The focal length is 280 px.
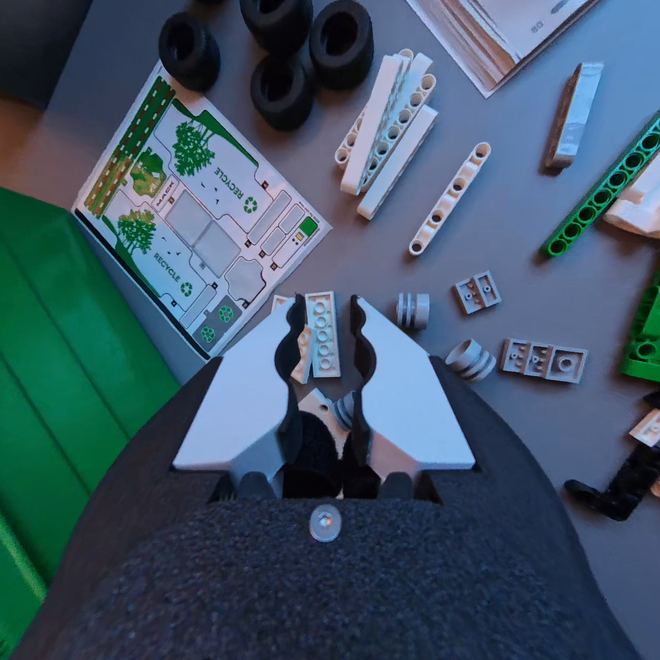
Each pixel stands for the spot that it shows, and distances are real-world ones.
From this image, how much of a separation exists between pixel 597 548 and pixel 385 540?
17.3cm

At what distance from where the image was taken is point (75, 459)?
0.372ft

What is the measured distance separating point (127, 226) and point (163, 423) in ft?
0.559

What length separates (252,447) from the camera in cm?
6.6

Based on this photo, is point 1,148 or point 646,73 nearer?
point 646,73

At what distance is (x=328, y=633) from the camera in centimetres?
3.8

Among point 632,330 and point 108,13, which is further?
point 108,13

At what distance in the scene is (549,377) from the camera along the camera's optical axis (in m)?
0.129

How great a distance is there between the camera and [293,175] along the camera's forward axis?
0.501ft

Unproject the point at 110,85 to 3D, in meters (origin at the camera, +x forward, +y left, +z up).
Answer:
(0.172, 0.137, 0.152)

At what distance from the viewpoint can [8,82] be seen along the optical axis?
166 mm

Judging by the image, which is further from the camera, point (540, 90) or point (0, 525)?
point (540, 90)

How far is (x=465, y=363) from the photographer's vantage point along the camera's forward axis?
12.8 centimetres

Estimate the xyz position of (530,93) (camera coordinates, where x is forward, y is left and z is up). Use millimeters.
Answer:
(123, -89, 105)

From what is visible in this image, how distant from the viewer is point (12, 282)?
0.132m

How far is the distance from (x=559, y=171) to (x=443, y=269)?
6.3 centimetres

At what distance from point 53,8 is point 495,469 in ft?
1.006
